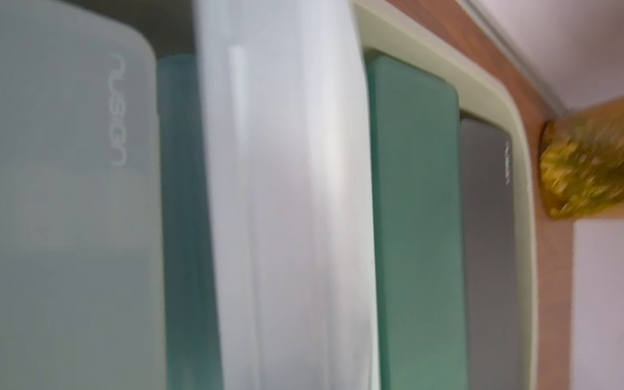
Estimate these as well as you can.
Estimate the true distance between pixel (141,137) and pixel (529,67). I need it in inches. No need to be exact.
approximately 19 inches
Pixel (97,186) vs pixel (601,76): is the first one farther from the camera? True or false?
false
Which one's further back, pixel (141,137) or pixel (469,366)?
pixel (469,366)
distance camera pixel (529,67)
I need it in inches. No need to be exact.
approximately 15 inches
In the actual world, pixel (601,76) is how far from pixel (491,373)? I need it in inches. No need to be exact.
approximately 18 inches
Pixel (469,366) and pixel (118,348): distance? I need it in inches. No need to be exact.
approximately 7 inches
